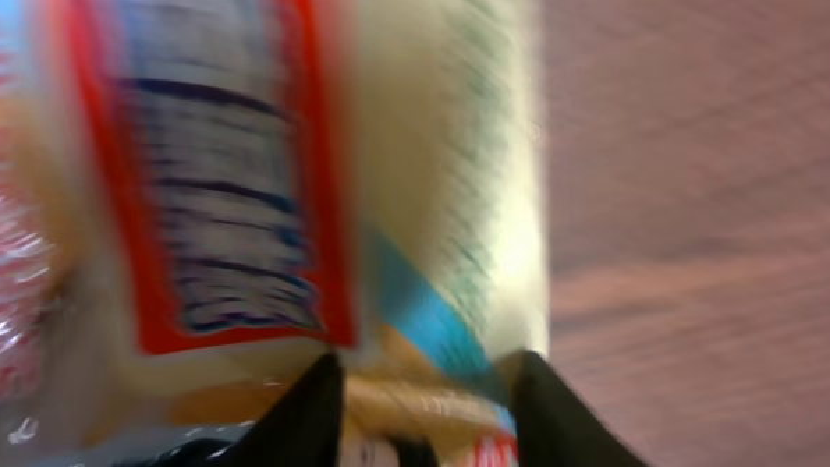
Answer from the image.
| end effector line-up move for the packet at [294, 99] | left by 0.025 meters / up by 0.053 meters |
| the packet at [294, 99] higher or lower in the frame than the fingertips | higher |
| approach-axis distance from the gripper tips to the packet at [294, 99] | 0.022 meters |
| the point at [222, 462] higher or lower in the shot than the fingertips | lower |
